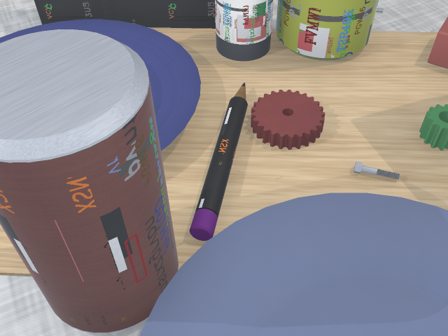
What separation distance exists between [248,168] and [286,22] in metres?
0.133

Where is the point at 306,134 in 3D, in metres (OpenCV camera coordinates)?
(0.052, -0.021, 0.293)

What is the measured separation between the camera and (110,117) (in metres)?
0.138

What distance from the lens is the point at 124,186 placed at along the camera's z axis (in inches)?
6.11

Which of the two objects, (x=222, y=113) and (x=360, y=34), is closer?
(x=222, y=113)

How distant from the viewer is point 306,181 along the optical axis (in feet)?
0.919

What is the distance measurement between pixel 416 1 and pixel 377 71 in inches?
5.07

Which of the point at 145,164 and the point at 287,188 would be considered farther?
the point at 287,188

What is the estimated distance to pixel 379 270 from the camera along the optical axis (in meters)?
0.232

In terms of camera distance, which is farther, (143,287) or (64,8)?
(64,8)

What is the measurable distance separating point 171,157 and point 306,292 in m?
0.120

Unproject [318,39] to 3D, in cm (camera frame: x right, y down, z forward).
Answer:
(7.0, -9.5, 34.6)

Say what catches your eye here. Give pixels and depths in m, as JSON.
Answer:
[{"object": "marker", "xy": [219, 169], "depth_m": 0.270}, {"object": "gear", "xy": [287, 119], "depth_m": 0.302}]

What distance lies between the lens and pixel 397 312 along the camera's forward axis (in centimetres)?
21.9

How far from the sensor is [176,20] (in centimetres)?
39.8

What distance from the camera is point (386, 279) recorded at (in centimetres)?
23.0

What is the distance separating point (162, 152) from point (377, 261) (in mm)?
144

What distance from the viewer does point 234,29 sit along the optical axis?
34.7 centimetres
